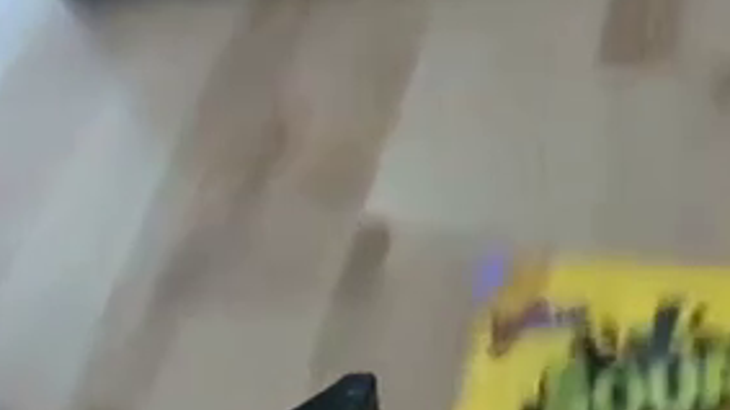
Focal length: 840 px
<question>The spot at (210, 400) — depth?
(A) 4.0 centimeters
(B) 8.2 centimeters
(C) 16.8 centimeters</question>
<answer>C</answer>
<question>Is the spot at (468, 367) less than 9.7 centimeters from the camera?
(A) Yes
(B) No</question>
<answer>B</answer>
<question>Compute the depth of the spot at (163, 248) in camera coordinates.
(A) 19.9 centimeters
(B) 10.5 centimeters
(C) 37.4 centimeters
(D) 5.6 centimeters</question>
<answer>A</answer>
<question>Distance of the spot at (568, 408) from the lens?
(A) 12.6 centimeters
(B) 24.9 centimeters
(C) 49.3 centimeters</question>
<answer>A</answer>
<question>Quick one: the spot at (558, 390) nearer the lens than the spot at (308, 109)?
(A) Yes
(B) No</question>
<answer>A</answer>
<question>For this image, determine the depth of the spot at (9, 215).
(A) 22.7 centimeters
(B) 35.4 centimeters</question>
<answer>A</answer>
